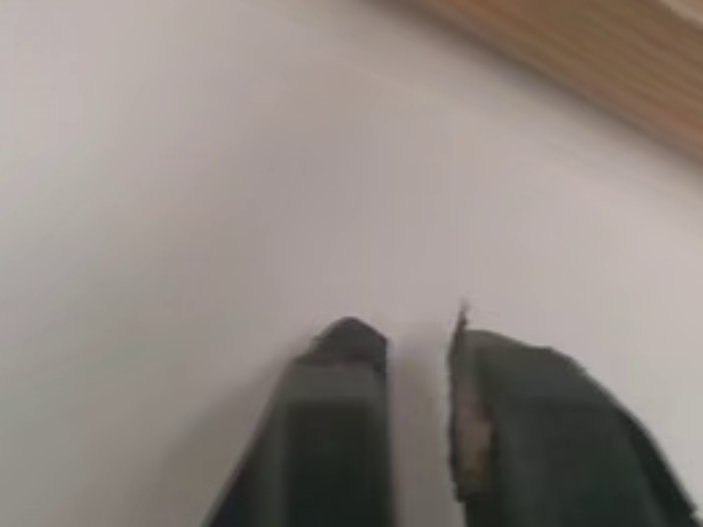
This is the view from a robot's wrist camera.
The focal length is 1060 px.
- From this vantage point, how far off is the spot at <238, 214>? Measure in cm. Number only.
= 11.0
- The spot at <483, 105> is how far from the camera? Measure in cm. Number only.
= 12.0
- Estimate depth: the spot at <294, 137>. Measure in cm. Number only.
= 11.4
